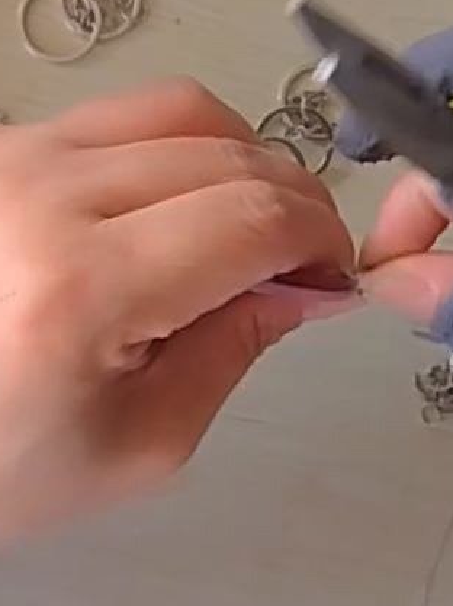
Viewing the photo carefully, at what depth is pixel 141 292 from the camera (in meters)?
0.149

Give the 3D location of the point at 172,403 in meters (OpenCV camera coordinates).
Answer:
(-0.011, 0.019, 0.180)

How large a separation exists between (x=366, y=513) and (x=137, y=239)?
177 mm

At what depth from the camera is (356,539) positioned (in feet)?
0.985

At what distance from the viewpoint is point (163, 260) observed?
5.90 inches

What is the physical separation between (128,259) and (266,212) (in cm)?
2.7

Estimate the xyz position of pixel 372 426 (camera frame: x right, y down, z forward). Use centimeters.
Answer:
(4.6, 3.8, 29.5)

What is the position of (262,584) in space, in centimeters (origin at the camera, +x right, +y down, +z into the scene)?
(1.1, 8.6, 29.7)

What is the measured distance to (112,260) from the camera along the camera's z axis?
5.79 inches

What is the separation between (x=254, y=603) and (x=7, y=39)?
0.622ft

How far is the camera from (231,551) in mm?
293

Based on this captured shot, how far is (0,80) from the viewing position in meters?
0.258

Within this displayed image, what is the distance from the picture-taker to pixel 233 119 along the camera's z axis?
18.2 cm

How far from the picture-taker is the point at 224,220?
0.509 feet

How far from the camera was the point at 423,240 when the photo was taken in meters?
0.184
